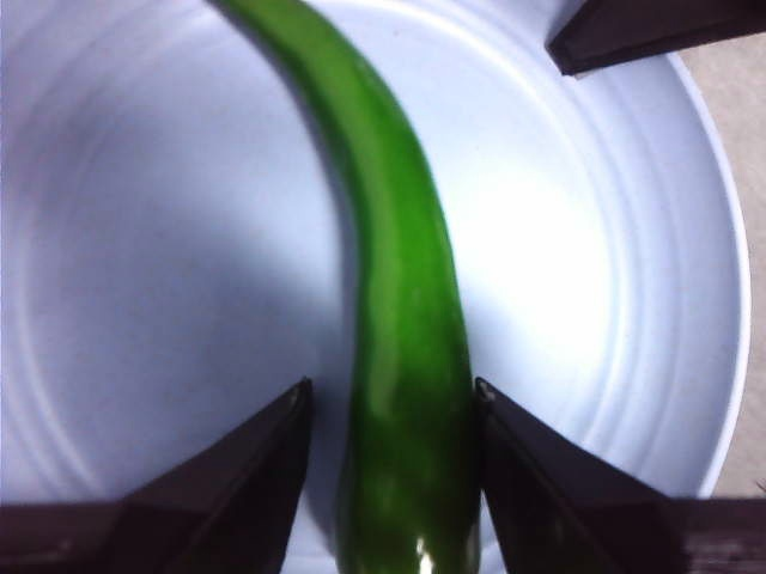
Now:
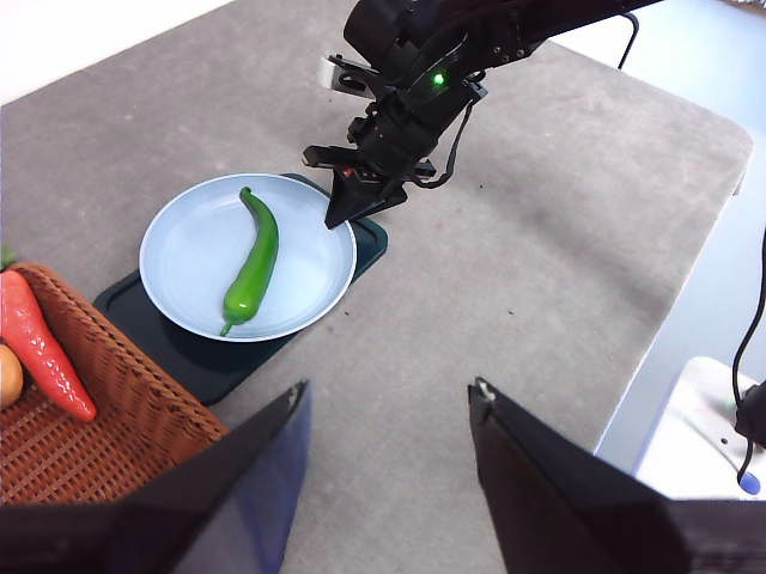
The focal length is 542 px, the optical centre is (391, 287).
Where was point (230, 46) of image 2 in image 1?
out of view
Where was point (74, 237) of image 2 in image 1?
out of view
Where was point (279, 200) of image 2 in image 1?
out of view
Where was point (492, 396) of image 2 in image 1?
on the gripper
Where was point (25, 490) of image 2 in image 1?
out of view
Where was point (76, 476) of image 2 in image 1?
out of view
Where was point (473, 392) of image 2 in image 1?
on the gripper
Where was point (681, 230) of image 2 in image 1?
out of view
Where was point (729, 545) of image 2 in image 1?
on the gripper
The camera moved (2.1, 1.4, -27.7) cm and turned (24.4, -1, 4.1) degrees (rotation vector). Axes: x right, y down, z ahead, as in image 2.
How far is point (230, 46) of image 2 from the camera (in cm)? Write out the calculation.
In image 1: out of view, so can't triangulate
Estimated depth ≈ 80.1 cm
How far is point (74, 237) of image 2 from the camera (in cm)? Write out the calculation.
In image 1: out of view, so can't triangulate
Estimated depth ≈ 56.8 cm
